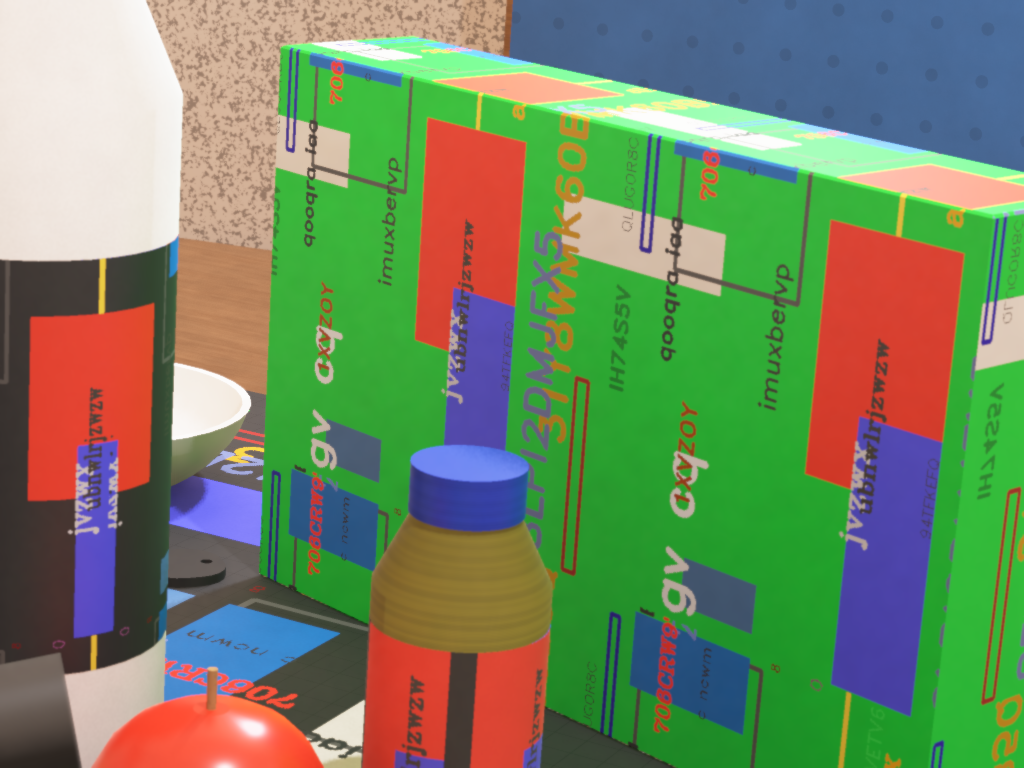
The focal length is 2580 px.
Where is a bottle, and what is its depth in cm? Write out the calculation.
Position in the image: (459, 621)
Opposite edges: (370, 604), (550, 613)
Apparent span = sqrt((550 - 370)^2 + (613 - 604)^2) = 180 px
Physical span ≈ 4.6 cm
Distance = focal length * physical span / apparent span = 2580 * 4.6 / 180 = 65.9 cm
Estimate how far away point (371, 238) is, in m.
0.794
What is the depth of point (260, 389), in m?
3.505
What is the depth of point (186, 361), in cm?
361.6
